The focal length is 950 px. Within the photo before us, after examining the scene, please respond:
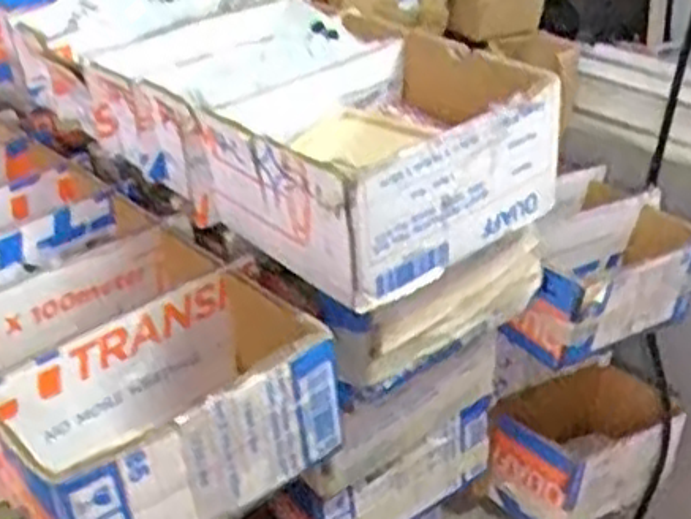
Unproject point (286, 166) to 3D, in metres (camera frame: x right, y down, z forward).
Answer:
(-0.029, -0.046, 0.465)

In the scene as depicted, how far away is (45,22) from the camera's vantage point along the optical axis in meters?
0.697

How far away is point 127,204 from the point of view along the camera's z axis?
2.028 feet

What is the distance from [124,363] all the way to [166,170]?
165 mm

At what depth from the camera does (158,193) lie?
0.644 meters

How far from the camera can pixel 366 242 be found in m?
0.458

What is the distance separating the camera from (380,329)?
1.661ft

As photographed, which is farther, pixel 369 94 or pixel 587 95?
pixel 587 95

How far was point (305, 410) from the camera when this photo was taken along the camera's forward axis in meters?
0.464

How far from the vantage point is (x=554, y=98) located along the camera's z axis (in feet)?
1.668

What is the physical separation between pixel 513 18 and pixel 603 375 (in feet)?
1.048

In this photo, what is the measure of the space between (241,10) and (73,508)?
40.1 centimetres

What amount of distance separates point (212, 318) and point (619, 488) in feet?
1.340

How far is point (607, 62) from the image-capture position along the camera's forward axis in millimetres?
847

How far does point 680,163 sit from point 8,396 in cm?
54.2

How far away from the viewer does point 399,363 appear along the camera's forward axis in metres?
0.537

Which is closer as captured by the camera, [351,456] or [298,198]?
[298,198]

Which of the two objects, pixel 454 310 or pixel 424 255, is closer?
pixel 424 255

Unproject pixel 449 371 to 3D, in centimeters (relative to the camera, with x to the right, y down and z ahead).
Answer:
(6.7, 7.1, 60.8)

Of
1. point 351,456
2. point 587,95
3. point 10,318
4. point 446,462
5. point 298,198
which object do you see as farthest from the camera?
point 587,95

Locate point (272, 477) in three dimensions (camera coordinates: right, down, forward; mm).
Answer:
(-36, 107, 463)

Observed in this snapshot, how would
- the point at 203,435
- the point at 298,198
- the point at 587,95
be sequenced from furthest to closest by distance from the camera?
1. the point at 587,95
2. the point at 298,198
3. the point at 203,435

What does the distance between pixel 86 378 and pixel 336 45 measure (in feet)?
0.925
